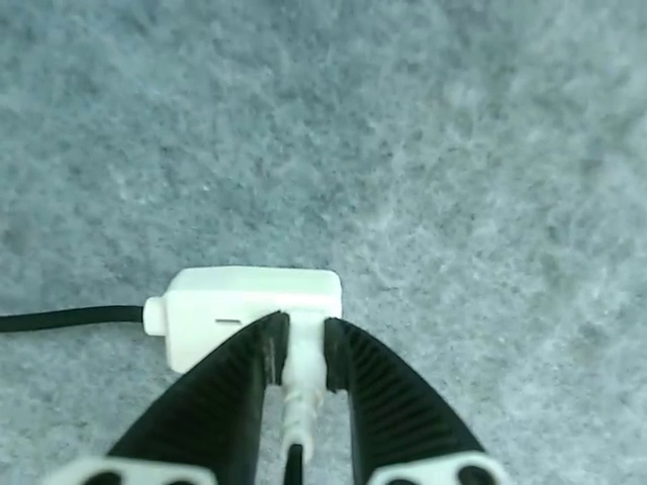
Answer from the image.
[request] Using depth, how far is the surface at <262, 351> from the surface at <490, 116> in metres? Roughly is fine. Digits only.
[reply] 0.07
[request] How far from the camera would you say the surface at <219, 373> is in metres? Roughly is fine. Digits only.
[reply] 0.09
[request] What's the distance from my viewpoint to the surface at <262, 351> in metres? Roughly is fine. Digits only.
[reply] 0.10
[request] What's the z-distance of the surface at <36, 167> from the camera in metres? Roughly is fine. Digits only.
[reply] 0.09
